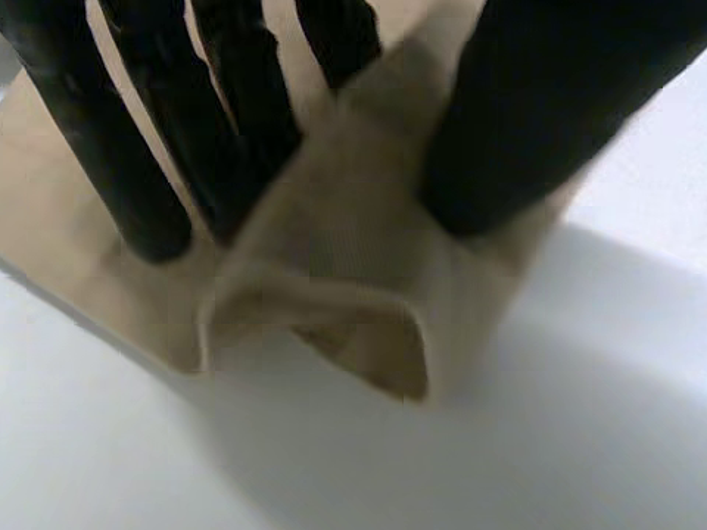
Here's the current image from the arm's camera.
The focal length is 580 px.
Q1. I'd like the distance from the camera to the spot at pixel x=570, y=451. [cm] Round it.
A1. 13 cm.

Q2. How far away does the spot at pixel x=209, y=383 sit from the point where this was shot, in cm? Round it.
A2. 16 cm.

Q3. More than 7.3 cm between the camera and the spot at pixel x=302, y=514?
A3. Yep.

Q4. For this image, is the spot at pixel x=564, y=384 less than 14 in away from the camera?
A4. Yep.

